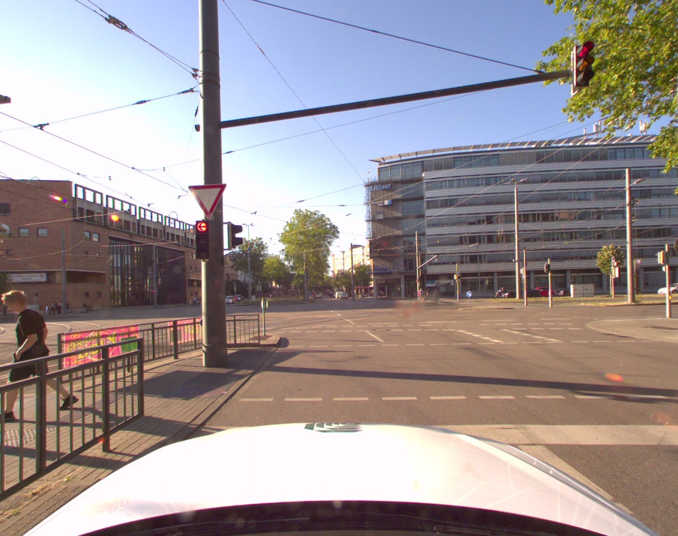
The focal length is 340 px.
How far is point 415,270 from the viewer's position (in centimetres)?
6147

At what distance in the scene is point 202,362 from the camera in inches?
304

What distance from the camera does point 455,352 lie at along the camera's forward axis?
862 centimetres

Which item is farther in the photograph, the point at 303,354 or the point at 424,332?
the point at 424,332

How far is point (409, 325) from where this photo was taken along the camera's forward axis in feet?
51.3

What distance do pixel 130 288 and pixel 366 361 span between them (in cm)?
6785

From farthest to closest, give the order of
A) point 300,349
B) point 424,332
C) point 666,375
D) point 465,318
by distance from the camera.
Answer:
point 465,318
point 424,332
point 300,349
point 666,375

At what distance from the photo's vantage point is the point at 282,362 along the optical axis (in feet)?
25.0

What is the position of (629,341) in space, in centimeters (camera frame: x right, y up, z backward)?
(837, -212, -1013)

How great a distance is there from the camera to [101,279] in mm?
58504

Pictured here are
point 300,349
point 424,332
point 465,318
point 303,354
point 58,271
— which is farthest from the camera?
point 58,271

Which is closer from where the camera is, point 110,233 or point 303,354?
point 303,354

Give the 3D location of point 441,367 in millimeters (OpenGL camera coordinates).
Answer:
(2049, -1990, -6911)

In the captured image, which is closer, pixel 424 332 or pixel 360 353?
pixel 360 353

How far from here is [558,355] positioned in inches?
317

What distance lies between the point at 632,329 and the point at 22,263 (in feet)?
230

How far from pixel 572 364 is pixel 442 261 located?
180 ft

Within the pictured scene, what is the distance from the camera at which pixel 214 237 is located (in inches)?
296

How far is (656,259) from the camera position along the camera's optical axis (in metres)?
17.2

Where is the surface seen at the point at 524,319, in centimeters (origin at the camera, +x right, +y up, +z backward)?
(932, -260, -1754)

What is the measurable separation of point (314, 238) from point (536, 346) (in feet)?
200

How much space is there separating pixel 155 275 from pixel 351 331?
57042 millimetres

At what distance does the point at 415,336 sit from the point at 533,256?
184 ft
